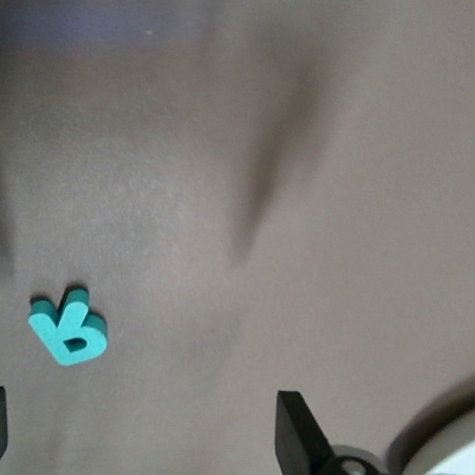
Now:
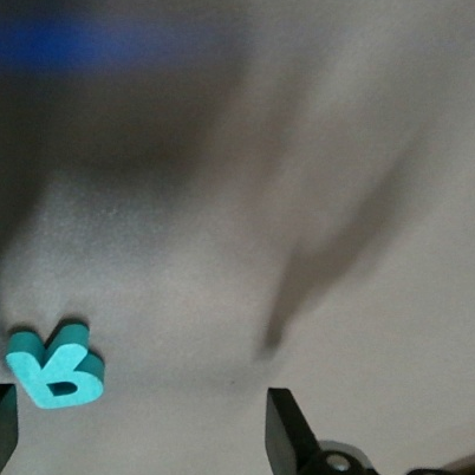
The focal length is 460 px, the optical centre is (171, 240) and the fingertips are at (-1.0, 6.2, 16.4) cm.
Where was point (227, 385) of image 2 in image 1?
[209, 335]
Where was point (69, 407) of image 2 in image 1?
[83, 361]
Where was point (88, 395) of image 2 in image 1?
[96, 349]
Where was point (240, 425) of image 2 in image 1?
[230, 375]
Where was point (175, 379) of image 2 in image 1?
[165, 331]
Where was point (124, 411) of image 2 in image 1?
[128, 361]
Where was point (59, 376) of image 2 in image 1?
[71, 333]
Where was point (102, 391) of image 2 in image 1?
[106, 344]
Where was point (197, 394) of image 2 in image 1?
[186, 344]
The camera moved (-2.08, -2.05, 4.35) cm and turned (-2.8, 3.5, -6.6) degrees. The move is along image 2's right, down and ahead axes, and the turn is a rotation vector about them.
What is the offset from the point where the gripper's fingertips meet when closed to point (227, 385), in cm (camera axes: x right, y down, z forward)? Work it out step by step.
In image 1: (209, 335)
Lens distortion: small
Corrected for the turn = (209, 335) rotated by (2.8, -3.5, 6.6) degrees = (171, 314)
Parallax in y = 314 - 385 = -71 px
Pixels from centre = 314 - 240 = 74 px
Depth = (focal length · move down - pixels from centre · move ahead) / parallax = (460 · (-2.05) - 74 · 4.35) / (-71) = (-943 - 321.9) / (-71) = -1264.9 / (-71) = 17.8 cm
Right of the camera = (x - centre x) · depth / focal length = (227 - 171) · 17.8 / 460 = 2.2 cm
Down from the camera = (y - centre y) · depth / focal length = (385 - 240) · 17.8 / 460 = 5.6 cm
From the fingertips = (right, down, depth) - fingertips = (2.2, 5.6, 17.8) - (-1.0, 6.2, 16.4) = (3.2, -0.6, 1.4) cm
Between the fingers? maybe
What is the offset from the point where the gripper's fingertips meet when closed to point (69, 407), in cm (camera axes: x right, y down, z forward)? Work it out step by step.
In image 1: (83, 361)
Lens distortion: small
Corrected for the turn = (83, 361) rotated by (2.8, -3.5, 6.6) degrees = (43, 326)
Parallax in y = 326 - 407 = -81 px
Pixels from centre = 326 - 240 = 86 px
Depth = (focal length · move down - pixels from centre · move ahead) / parallax = (460 · (-2.05) - 86 · 4.35) / (-81) = (-943 - 374.1) / (-81) = -1317.1 / (-81) = 16.3 cm
Right of the camera = (x - centre x) · depth / focal length = (69 - 171) · 16.3 / 460 = -3.6 cm
Down from the camera = (y - centre y) · depth / focal length = (407 - 240) · 16.3 / 460 = 5.9 cm
From the fingertips = (right, down, depth) - fingertips = (-3.6, 5.9, 16.3) - (-1.0, 6.2, 16.4) = (-2.6, -0.3, -0.1) cm
Between the fingers? maybe
